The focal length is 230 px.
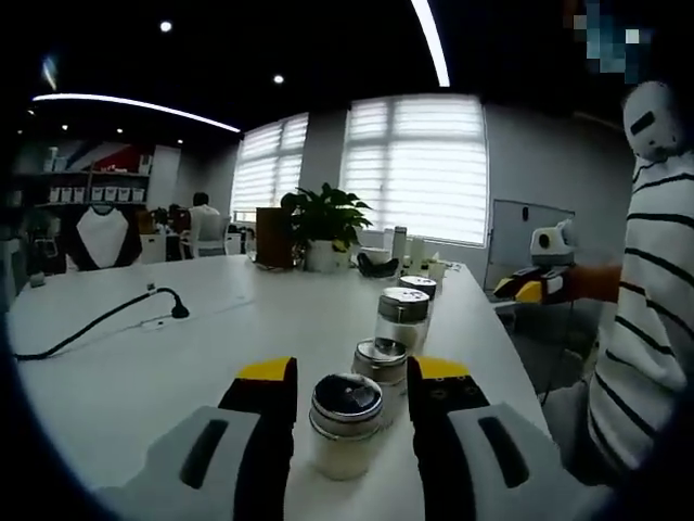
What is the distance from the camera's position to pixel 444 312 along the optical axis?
54.2cm

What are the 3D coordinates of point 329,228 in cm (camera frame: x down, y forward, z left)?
(-11.8, 92.1, 10.4)

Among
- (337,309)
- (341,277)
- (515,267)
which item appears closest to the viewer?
(337,309)

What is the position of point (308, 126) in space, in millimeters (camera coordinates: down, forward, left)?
(-1864, 2822, 656)

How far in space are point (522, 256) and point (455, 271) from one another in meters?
0.97

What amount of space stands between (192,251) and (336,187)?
1.86 m

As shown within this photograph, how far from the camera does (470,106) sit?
1.93 meters

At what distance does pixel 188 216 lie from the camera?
6.763 feet

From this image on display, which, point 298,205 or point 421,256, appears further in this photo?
point 421,256

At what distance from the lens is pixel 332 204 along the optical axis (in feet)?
3.01

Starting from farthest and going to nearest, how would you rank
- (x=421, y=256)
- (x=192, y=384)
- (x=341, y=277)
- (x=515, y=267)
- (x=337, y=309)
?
(x=515, y=267), (x=421, y=256), (x=341, y=277), (x=337, y=309), (x=192, y=384)

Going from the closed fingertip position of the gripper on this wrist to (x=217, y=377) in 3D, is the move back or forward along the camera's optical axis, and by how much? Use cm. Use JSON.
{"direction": "forward", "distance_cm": 8.6}

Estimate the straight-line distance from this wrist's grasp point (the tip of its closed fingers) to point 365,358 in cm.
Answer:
5.2

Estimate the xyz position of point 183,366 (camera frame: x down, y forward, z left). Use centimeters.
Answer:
(13.9, 20.6, 21.9)

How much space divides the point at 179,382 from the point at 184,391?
18mm

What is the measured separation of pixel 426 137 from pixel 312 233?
2034mm

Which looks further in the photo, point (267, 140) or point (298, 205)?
point (267, 140)

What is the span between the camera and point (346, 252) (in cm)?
93.0

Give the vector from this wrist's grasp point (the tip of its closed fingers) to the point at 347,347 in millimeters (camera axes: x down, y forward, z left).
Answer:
(91, 215, 9)

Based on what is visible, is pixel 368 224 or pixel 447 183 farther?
pixel 447 183

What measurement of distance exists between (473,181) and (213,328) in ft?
7.96

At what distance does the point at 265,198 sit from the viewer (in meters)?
3.35

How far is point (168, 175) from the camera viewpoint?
3.33 m

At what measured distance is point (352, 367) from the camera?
0.18 m

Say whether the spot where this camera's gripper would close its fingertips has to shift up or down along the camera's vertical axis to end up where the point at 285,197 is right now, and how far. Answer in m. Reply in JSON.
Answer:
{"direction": "up", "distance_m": 0.305}

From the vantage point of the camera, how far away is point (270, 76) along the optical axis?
2.17m

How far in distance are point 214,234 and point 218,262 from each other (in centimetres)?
168.8
